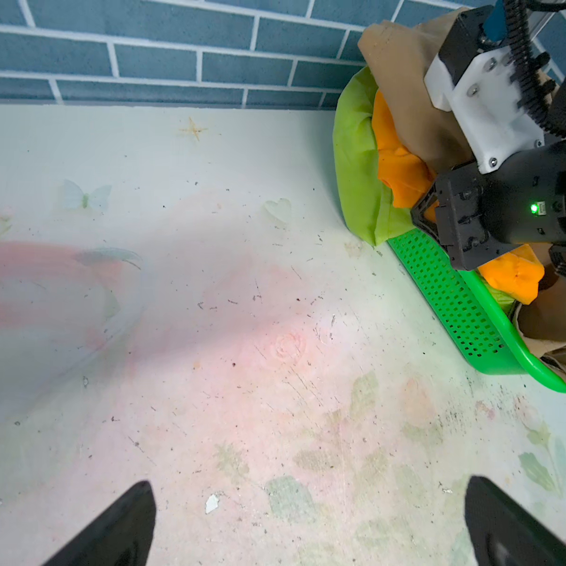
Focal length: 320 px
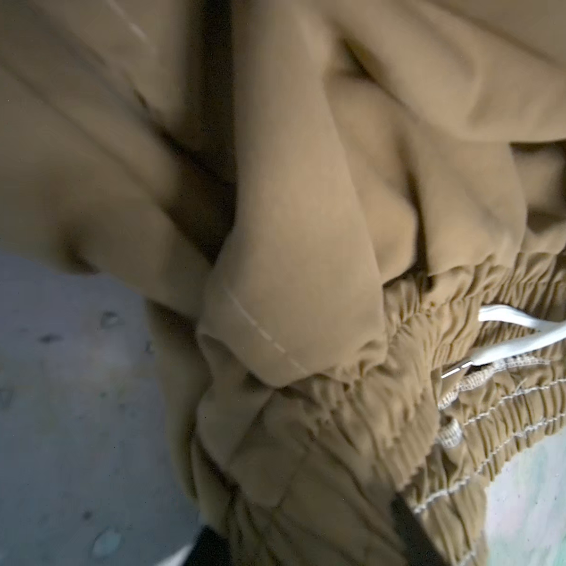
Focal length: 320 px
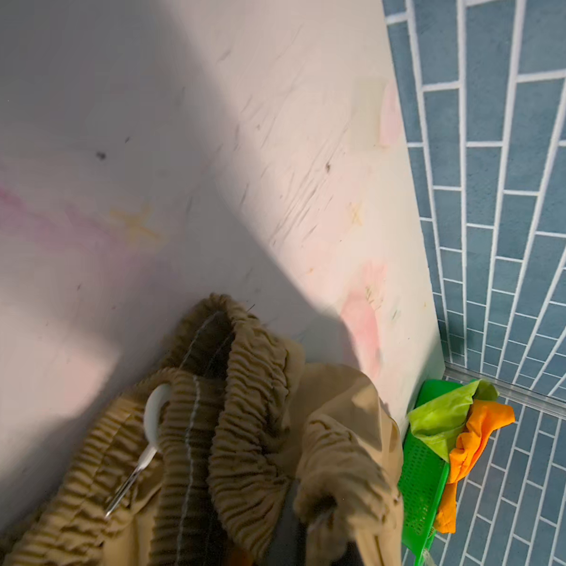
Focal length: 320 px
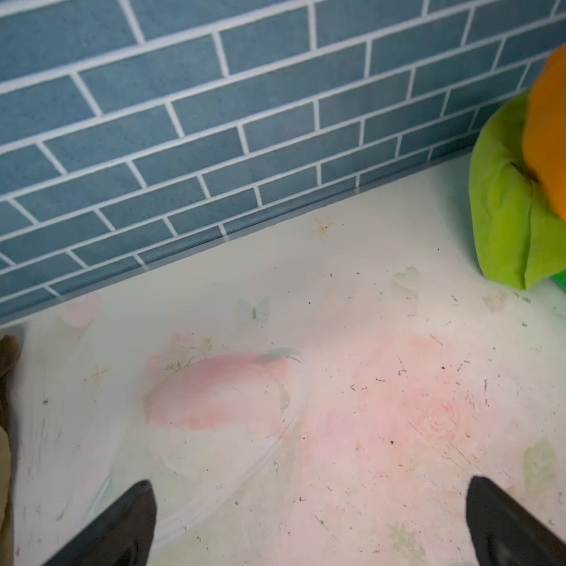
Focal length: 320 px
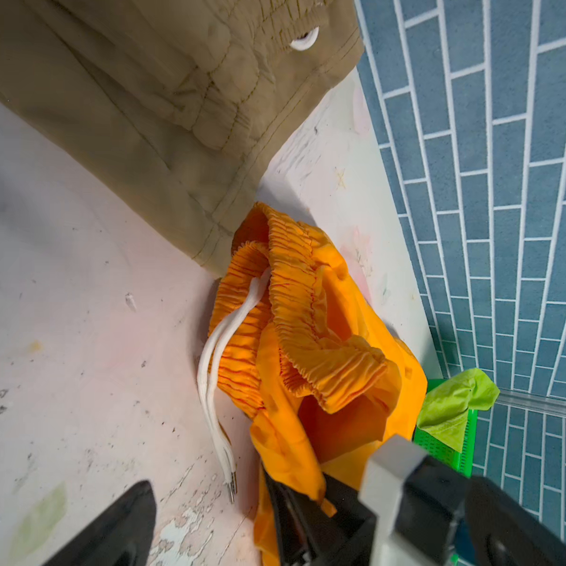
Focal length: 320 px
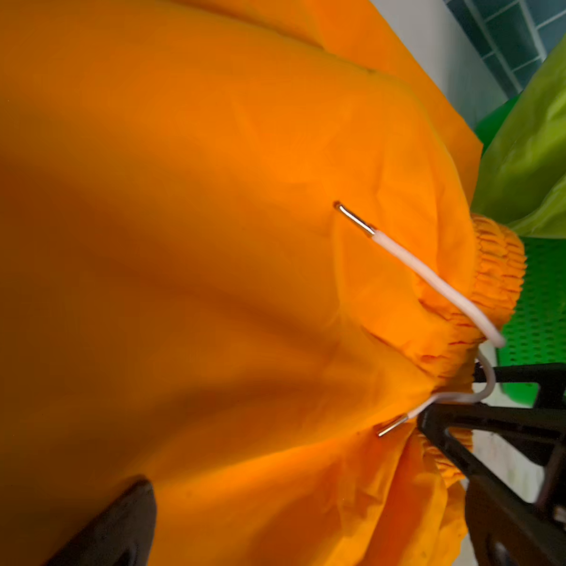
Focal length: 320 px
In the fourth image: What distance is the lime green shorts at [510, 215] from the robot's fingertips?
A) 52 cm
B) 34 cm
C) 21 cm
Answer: B
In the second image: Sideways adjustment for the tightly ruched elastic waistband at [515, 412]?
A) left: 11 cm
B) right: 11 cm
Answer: B
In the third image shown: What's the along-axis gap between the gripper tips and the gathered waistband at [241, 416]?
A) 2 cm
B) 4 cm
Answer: B
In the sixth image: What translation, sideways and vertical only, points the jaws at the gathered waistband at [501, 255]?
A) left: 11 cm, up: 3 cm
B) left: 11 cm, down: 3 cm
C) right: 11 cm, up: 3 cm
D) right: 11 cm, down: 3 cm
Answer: C
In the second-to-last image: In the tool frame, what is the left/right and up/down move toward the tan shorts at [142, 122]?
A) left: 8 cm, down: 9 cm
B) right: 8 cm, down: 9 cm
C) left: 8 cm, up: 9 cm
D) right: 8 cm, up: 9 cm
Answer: C
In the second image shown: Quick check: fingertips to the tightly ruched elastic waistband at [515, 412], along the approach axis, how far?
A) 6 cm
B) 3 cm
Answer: A
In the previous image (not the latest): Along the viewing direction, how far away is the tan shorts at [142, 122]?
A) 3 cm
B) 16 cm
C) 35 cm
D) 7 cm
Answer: B
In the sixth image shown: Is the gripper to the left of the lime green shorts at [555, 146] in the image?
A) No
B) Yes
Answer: B
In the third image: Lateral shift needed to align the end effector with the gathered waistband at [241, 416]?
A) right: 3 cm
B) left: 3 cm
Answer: B
